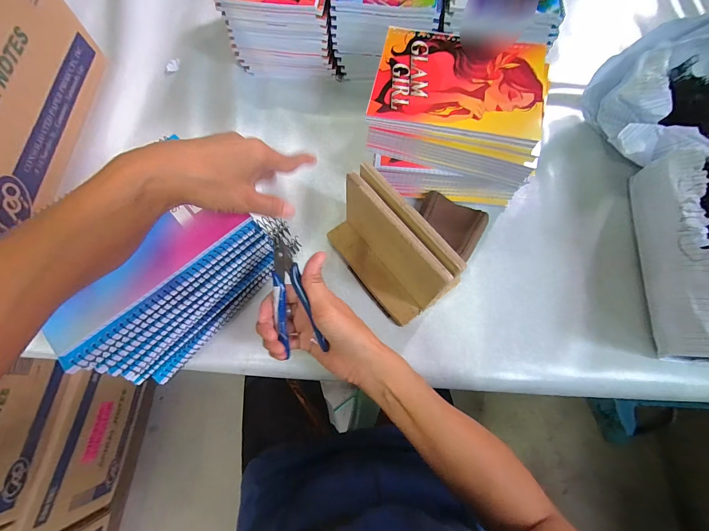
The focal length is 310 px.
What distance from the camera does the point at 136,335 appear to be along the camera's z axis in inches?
11.41

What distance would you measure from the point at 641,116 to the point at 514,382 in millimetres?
411

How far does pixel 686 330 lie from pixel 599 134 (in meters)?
0.317

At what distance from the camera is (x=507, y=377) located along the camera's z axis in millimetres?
366

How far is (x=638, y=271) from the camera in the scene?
40.3 cm

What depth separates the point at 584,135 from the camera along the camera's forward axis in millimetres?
486

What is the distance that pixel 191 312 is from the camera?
0.321m

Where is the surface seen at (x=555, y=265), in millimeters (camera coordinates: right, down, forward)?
(265, 1, 410)

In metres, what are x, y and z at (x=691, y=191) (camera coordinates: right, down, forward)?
(0.382, -0.084, 0.351)

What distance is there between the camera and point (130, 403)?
37.71 inches

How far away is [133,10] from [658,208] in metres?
0.923

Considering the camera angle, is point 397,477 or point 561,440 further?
point 561,440

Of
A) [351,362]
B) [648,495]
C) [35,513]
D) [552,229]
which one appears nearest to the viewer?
[351,362]

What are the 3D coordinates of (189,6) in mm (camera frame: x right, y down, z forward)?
(-318, -500, 601)

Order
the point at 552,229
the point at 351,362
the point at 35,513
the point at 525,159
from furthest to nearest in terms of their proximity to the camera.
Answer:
the point at 35,513
the point at 552,229
the point at 525,159
the point at 351,362

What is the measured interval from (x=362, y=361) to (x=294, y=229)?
21.7 cm

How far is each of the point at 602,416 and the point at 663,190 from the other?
1.095m

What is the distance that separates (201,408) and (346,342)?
111.8 centimetres

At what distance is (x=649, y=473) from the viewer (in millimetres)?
1007

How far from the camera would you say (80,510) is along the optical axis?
79.6cm

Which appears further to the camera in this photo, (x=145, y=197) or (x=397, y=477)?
(x=397, y=477)

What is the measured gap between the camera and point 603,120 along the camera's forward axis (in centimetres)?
47.1

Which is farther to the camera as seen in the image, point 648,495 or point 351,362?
point 648,495
